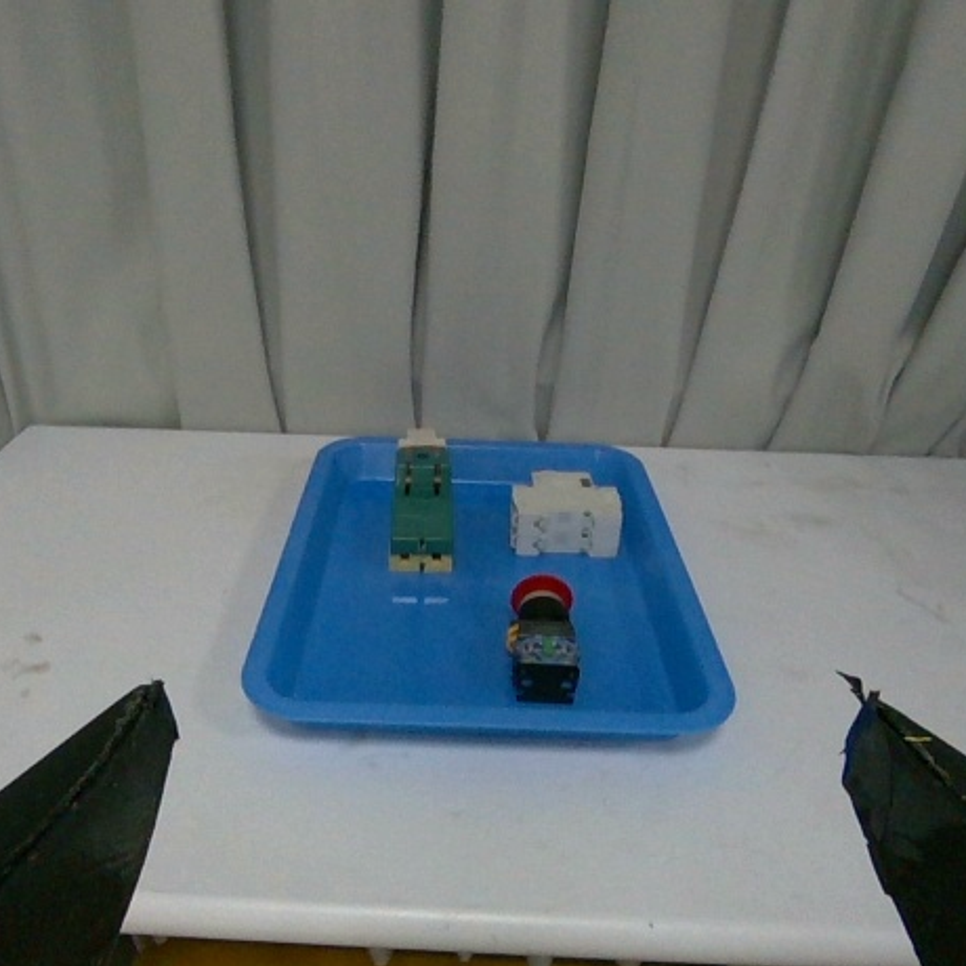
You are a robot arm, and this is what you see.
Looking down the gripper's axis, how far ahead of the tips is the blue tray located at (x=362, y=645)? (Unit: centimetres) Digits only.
32.5
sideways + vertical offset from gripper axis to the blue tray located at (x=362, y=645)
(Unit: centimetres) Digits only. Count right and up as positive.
-4.6, -25.4
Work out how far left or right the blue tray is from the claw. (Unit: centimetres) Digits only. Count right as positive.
-4.6
